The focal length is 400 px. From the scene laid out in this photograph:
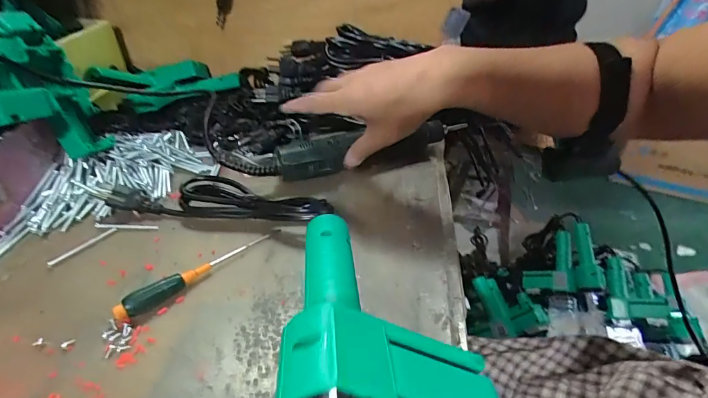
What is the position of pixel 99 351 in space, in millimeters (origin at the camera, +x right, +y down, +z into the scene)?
(-185, 110, 291)

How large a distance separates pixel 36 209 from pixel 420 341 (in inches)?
16.50

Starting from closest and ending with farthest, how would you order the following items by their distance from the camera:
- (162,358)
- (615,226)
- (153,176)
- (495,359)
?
(162,358), (495,359), (153,176), (615,226)

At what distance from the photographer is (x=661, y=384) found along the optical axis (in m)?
0.325

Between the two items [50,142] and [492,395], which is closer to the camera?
[492,395]

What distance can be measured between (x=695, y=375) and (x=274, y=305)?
0.342 metres

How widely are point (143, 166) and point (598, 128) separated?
488mm

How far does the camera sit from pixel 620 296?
34.49 inches

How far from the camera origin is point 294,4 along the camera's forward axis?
63.0 cm

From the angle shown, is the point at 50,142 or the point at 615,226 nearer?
the point at 50,142

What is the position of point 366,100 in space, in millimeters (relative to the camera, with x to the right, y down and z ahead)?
(11, -86, 351)

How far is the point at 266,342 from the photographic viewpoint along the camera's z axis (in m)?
0.293

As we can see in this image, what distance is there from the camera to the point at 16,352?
29.2cm

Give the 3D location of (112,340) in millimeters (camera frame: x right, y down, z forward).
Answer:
(-179, 105, 298)

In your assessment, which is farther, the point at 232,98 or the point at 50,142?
the point at 232,98

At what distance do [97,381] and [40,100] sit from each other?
275 mm

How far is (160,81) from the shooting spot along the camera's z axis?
2.151ft

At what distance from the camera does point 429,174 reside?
0.471 metres

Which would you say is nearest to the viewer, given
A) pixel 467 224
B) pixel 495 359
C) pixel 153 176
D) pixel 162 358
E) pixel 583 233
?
pixel 162 358

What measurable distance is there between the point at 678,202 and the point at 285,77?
1.710 m

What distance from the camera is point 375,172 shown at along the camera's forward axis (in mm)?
475

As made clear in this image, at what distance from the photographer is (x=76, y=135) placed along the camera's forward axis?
441 mm

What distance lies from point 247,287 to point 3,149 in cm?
28.9
